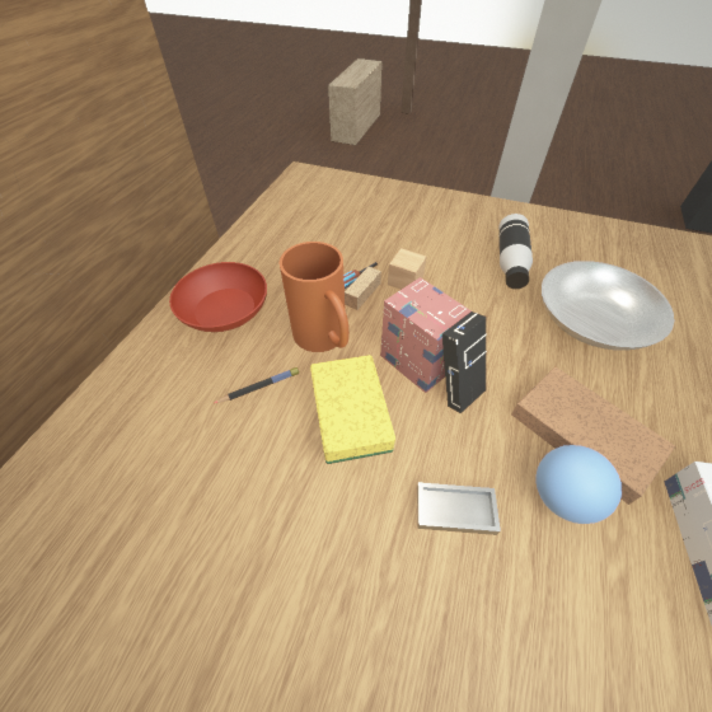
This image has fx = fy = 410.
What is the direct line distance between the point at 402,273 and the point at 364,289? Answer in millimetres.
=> Approx. 58 mm.
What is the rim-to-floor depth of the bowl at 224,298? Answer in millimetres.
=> Approx. 28 mm.
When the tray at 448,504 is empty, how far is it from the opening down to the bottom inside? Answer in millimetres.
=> Approx. 8 mm.
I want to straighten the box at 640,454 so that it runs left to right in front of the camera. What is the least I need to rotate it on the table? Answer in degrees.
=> Approx. 48 deg.
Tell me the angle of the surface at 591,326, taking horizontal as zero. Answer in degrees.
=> Approx. 0 deg.
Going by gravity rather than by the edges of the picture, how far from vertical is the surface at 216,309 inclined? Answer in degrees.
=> Approx. 90 deg.
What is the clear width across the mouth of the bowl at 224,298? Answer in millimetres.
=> Approx. 117 mm.
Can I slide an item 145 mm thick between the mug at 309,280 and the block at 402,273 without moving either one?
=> Nope.
